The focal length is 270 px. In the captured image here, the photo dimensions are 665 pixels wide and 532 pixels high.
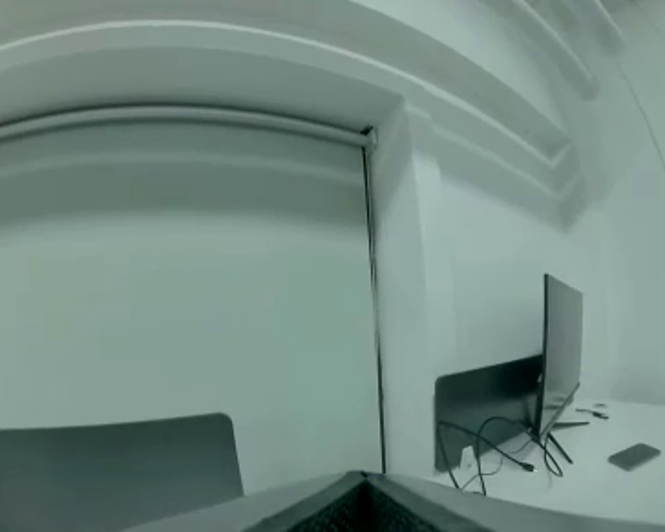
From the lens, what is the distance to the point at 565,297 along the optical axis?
583mm

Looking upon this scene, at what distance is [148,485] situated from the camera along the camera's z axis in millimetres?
302

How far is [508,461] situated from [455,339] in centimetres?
36.5

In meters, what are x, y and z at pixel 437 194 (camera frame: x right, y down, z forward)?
(0.286, -0.208, 0.749)

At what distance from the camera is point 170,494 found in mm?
309

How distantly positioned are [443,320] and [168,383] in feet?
2.303

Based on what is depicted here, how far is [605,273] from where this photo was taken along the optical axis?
0.943 meters

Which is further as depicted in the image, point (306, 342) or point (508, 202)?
point (508, 202)

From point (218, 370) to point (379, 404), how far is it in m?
0.482

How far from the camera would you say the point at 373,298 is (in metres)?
0.842

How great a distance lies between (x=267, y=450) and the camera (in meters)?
0.617

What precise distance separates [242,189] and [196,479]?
70.4 centimetres

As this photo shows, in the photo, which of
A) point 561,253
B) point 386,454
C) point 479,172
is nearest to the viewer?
point 386,454

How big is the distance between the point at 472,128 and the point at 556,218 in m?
0.628

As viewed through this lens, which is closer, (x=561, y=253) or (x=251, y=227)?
(x=251, y=227)

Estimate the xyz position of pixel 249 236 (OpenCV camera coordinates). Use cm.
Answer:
(-22.3, -8.3, 75.5)

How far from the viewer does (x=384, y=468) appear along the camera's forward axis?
2.322 ft

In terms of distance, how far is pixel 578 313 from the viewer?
2.366ft

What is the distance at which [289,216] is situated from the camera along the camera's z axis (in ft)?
2.660

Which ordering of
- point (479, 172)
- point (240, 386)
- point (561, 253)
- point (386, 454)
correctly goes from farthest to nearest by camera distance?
point (561, 253) > point (479, 172) > point (386, 454) > point (240, 386)

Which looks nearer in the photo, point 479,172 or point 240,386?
point 240,386

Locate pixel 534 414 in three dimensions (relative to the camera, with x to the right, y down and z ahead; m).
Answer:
(0.664, 0.454, 0.665)

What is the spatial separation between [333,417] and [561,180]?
1556mm
